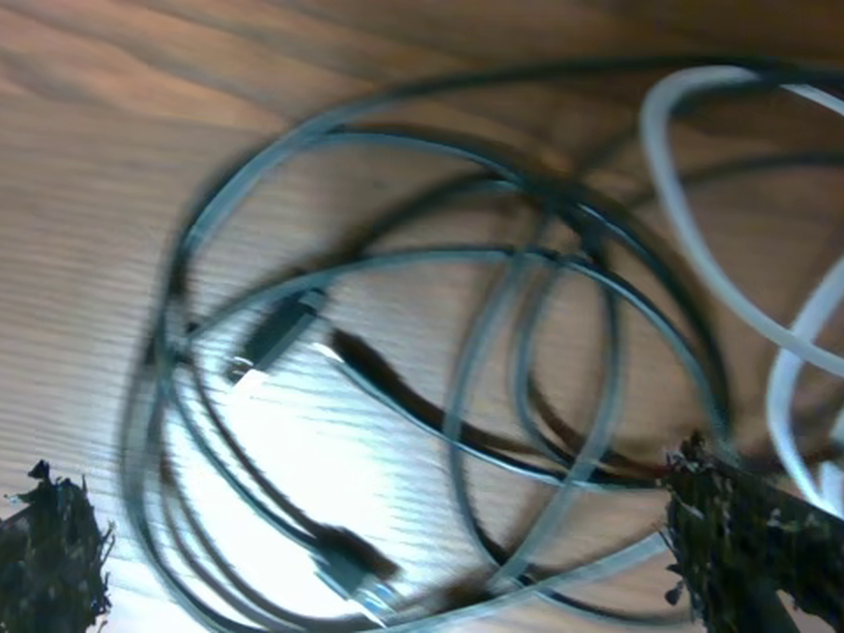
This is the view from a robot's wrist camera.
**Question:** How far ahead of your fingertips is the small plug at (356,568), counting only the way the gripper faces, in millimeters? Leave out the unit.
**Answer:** 74

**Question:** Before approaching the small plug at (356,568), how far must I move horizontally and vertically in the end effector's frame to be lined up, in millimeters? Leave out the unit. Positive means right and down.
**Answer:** -4, 94

